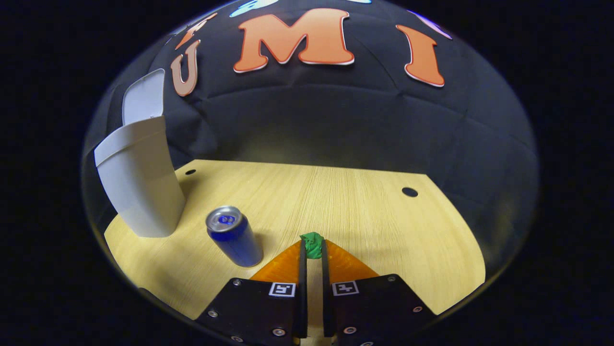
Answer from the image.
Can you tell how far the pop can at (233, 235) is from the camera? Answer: 14.3 cm
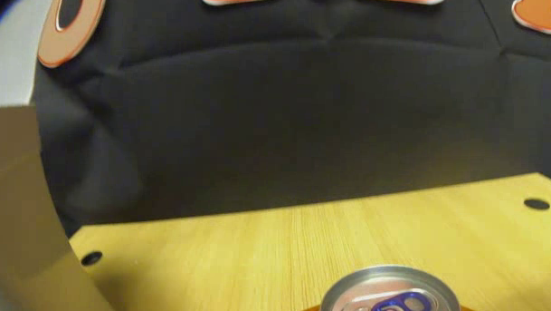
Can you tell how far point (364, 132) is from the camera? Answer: 22.4 cm
